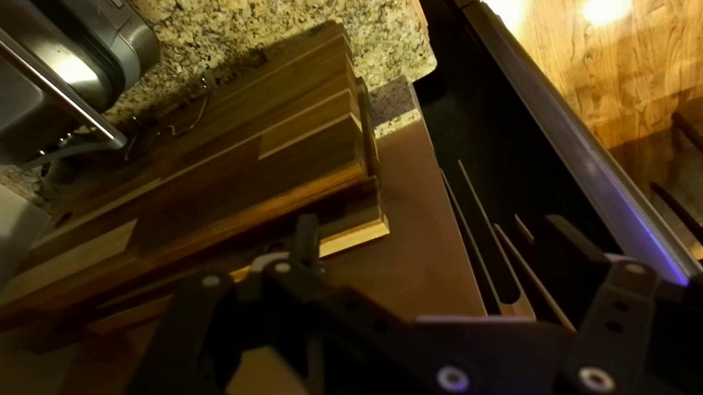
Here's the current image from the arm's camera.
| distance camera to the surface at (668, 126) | 200.6 cm. |
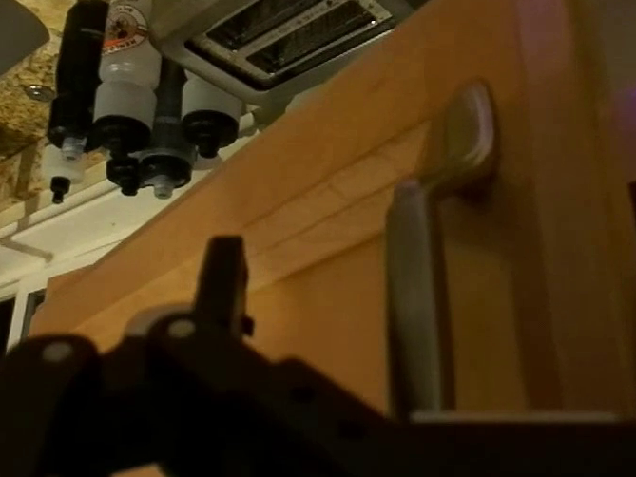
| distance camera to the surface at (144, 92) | 86.3 cm. |
